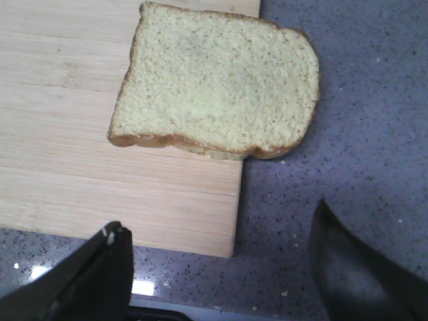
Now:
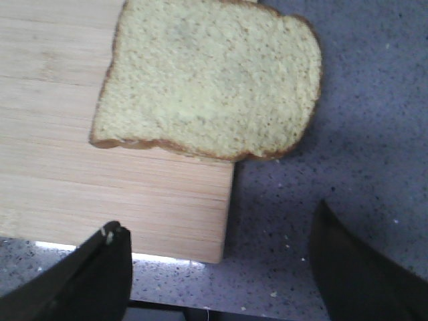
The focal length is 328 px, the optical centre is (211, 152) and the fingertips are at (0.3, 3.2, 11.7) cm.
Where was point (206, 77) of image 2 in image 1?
[215, 80]
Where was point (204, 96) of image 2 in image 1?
[213, 97]
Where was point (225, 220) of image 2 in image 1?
[235, 214]
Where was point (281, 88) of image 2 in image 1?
[283, 90]
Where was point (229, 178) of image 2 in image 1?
[238, 175]
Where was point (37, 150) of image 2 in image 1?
[57, 149]
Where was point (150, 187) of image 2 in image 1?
[163, 183]
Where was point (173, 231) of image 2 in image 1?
[185, 225]
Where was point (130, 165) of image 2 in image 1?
[145, 162]
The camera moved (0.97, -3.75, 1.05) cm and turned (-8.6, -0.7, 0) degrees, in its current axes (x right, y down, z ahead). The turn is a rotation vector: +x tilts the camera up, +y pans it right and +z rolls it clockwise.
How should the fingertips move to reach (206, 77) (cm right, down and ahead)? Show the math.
In image 1: (215, 80)
Lens distortion: small
With the camera's turn undone = (215, 80) rotated by (8.6, 0.7, 0) degrees = (219, 26)
Disparity in y = 26 - 77 = -51 px
Pixels from centre = 26 - 152 = -126 px
Depth = (focal length * move down - pixels from centre * move ahead) / disparity = (328 * (-3.75) - (-126) * 1.05) / (-51) = (-1230 - (-132.3)) / (-51) = -1097.7 / (-51) = 21.5 cm
Right of the camera = (x - centre x) * depth / focal length = (206 - 211) * 21.5 / 328 = -0.3 cm
Down from the camera = (y - centre y) * depth / focal length = (77 - 152) * 21.5 / 328 = -4.9 cm
From the fingertips = (right, down, depth) - fingertips = (-0.3, -4.9, 21.5) - (0.3, 3.2, 11.7) = (-0.6, -8.1, 9.8) cm
Would the fingertips close on that exact spot? no
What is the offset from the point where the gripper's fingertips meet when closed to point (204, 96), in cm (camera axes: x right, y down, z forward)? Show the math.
In image 1: (213, 97)
Lens distortion: small
With the camera's turn undone = (213, 97) rotated by (8.6, 0.7, 0) degrees = (217, 45)
Disparity in y = 45 - 96 = -51 px
Pixels from centre = 45 - 152 = -107 px
Depth = (focal length * move down - pixels from centre * move ahead) / disparity = (328 * (-3.75) - (-107) * 1.05) / (-51) = (-1230 - (-112.35)) / (-51) = -1117.65 / (-51) = 21.9 cm
Right of the camera = (x - centre x) * depth / focal length = (204 - 211) * 21.9 / 328 = -0.5 cm
Down from the camera = (y - centre y) * depth / focal length = (96 - 152) * 21.9 / 328 = -3.7 cm
From the fingertips = (right, down, depth) - fingertips = (-0.5, -3.7, 21.9) - (0.3, 3.2, 11.7) = (-0.8, -6.9, 10.2) cm
Would the fingertips close on that exact spot? no
